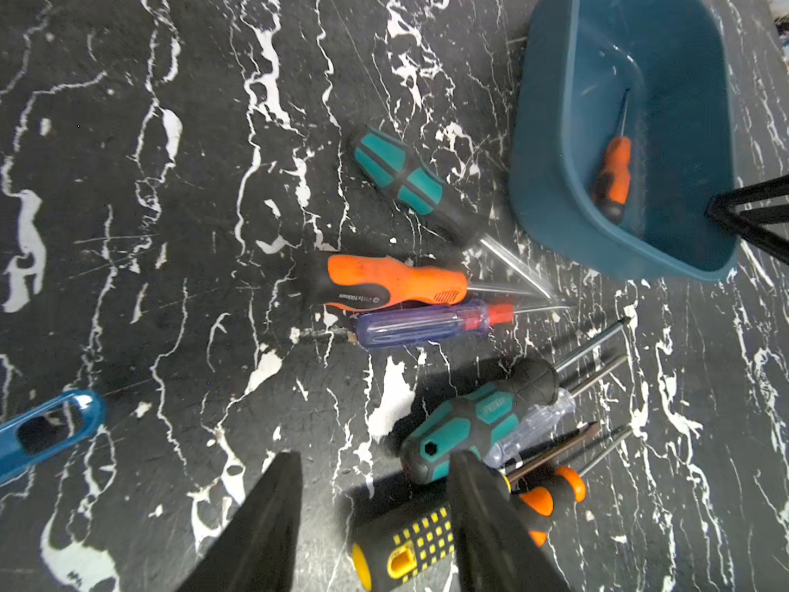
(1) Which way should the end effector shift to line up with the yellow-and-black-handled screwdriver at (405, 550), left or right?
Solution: right
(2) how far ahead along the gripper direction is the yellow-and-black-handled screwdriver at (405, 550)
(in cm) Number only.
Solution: 3.5
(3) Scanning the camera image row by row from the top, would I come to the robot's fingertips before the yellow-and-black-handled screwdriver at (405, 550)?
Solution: yes
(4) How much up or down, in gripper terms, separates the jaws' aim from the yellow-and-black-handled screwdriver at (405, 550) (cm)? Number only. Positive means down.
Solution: 10.3
